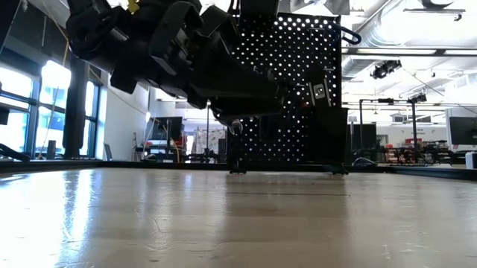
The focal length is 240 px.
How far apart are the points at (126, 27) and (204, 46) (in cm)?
14.3
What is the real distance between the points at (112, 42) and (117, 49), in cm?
1.2
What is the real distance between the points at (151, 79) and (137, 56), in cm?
3.8
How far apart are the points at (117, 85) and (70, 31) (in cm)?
8.9
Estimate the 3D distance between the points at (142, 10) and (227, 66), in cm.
14.8
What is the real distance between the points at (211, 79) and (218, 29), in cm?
8.1
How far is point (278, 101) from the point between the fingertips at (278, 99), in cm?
2.1
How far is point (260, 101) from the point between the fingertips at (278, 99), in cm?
3.3
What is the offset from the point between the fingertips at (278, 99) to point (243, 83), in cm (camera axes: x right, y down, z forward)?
-3.6, -1.3, -2.0
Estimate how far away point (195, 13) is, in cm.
21.0
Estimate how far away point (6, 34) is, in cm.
38.9
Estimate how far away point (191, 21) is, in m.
0.23
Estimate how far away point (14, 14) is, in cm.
39.0
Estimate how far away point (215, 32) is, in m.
0.23
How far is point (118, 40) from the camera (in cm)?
31.6
